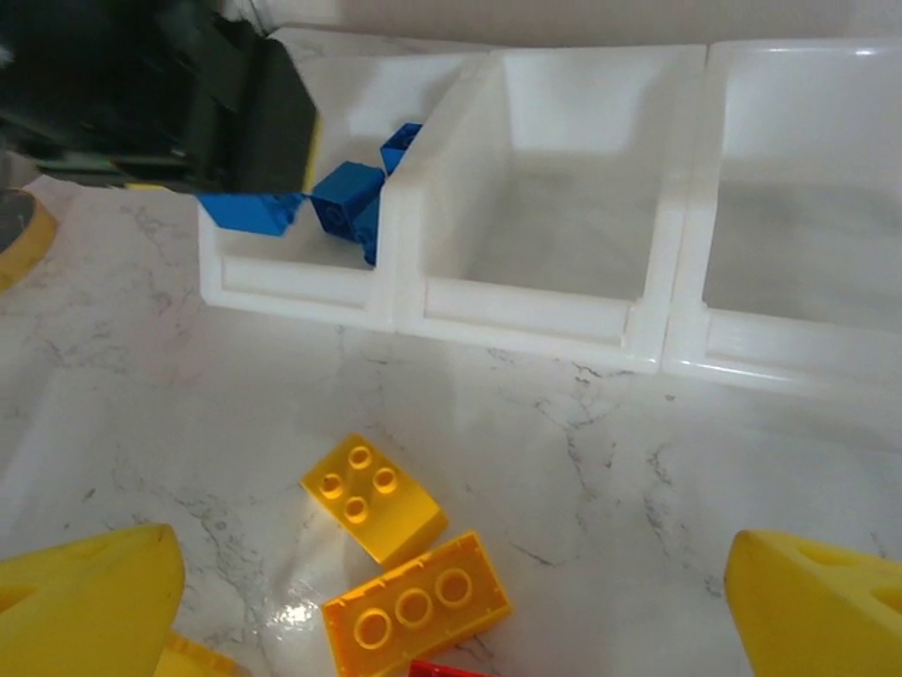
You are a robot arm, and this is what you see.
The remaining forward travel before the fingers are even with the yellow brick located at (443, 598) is 7.2 cm.
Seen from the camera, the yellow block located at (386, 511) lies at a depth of 21.8 cm.
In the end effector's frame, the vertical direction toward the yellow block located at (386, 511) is down.
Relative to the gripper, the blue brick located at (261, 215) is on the left.
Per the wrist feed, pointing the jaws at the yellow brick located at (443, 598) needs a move down.
